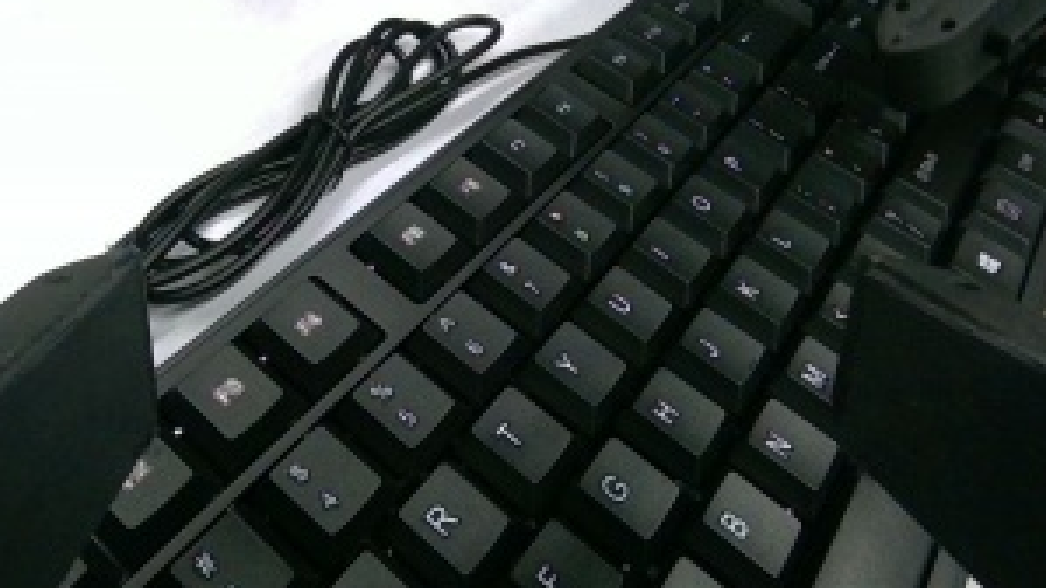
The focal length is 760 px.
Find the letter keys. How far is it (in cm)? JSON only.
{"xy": [561, 393], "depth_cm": 13.8}
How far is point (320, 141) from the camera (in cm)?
18.4
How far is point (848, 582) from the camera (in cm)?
12.4
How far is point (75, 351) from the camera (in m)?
0.077
